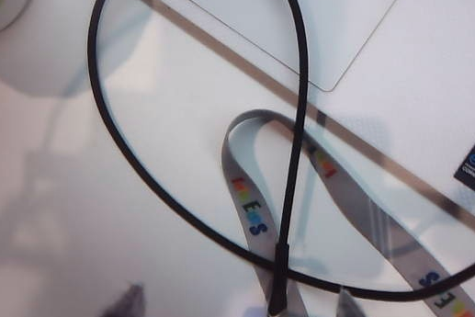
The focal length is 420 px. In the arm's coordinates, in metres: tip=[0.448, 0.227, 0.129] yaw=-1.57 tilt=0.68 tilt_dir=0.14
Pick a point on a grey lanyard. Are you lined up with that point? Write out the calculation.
Grey lanyard: pixel (246, 205)
Going straight down, the gripper lands at: (280, 243)
Offset right in the picture ≈ -0.016 m
Offset up in the picture ≈ 0.015 m
Picture right, in the arm's axes = (cos(yaw), sin(yaw)) = (cos(-1.57), sin(-1.57)) = (0.001, -1.000)
Picture up, in the arm's axes = (-sin(yaw), cos(yaw)) = (1.000, 0.001)
Move = offset right · picture right + offset up · picture up = -0.016 · (0.001, -1.000) + 0.015 · (1.000, 0.001) = (0.015, 0.016) m
Target = tip + move = (0.448, 0.227) + (0.015, 0.016) = (0.463, 0.243) m
Length of the move = √(0.015² + 0.016²) = 0.022 m
Lined up (within 0.02 m)? 0.022 ≥ 0.02, so no
